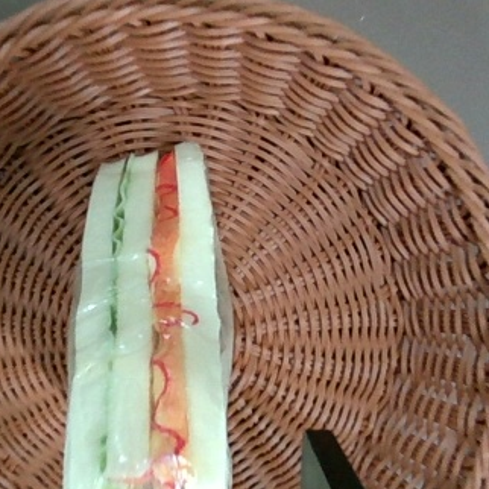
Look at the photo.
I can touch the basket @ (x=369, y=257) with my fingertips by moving 10.2cm to the right, 3.0cm up and 11.5cm forward.
